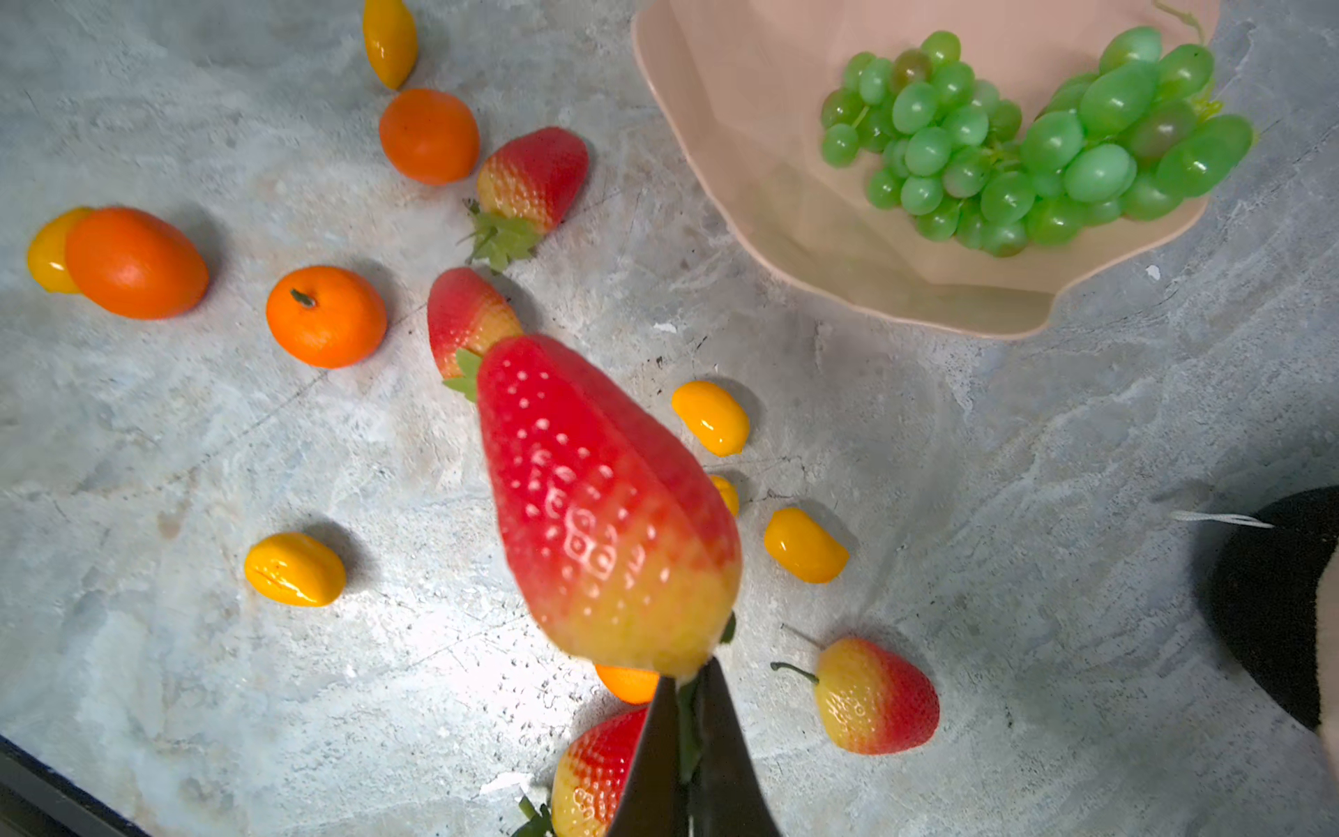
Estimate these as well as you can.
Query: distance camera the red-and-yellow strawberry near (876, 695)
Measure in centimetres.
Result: 19.7cm
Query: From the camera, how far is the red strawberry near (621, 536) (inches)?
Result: 2.9in
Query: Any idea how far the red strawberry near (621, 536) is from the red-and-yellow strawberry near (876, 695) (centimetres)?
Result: 17.9cm
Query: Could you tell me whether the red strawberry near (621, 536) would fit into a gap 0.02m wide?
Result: no
